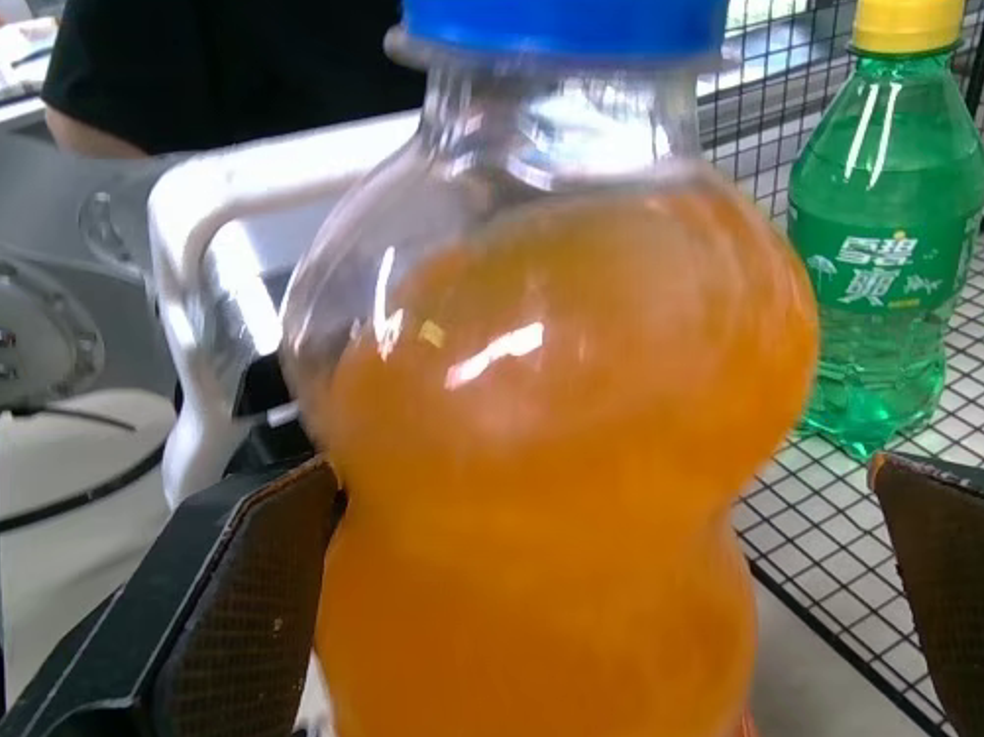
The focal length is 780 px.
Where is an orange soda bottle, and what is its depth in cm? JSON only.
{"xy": [552, 329], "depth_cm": 7.7}
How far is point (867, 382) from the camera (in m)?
0.28
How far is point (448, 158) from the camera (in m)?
0.08
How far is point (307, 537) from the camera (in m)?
0.09
